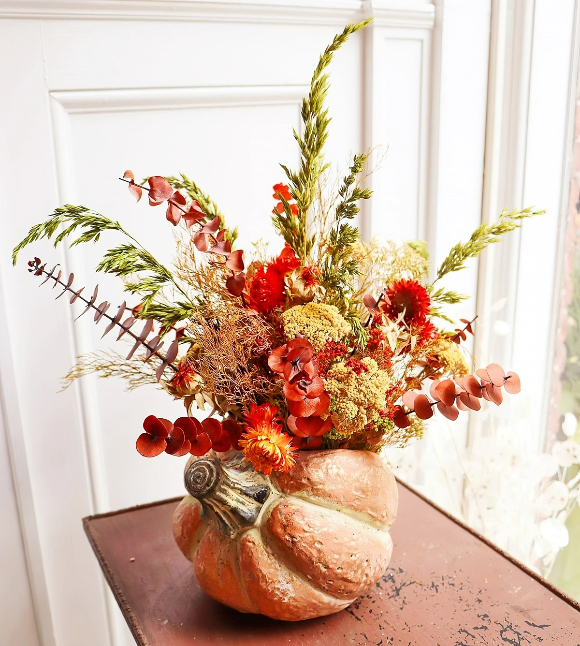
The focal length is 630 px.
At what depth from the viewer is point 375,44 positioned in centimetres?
120

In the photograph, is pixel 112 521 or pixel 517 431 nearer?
pixel 112 521

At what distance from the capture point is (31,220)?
1.02 meters

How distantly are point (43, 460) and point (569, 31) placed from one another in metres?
1.32

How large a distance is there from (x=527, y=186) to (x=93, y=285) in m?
0.91

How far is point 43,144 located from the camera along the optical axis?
1005 mm

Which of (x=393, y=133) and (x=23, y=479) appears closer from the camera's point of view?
(x=23, y=479)

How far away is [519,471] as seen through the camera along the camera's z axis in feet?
4.55

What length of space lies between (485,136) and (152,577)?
3.58 ft

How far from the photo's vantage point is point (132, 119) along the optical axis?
3.49ft

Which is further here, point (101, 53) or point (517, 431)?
point (517, 431)

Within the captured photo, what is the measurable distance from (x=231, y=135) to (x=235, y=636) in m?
0.82

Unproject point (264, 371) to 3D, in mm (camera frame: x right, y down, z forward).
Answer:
(-30, 58, 750)

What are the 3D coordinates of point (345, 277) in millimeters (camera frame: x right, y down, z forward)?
(65, -53, 735)

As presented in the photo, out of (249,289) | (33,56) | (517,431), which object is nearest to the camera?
(249,289)

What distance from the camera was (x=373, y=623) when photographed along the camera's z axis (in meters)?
0.79

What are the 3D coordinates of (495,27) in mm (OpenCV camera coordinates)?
(422, -607, 1295)

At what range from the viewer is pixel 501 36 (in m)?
1.30

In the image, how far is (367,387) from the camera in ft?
2.23

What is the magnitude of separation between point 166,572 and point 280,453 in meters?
0.37

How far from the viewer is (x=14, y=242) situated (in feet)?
3.32

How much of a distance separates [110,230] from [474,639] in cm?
84

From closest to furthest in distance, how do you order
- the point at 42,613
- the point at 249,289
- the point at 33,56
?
the point at 249,289, the point at 33,56, the point at 42,613
